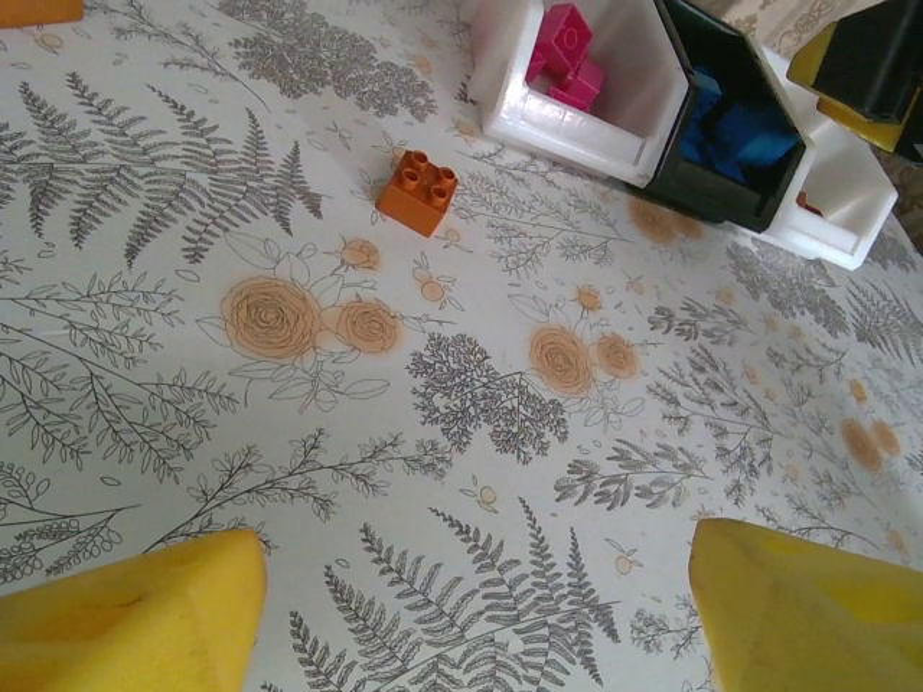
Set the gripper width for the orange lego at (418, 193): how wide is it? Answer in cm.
roughly 3.1 centimeters
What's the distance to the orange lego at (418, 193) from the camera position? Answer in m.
roughly 0.280 meters
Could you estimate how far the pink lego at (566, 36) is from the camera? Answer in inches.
roughly 15.3 inches
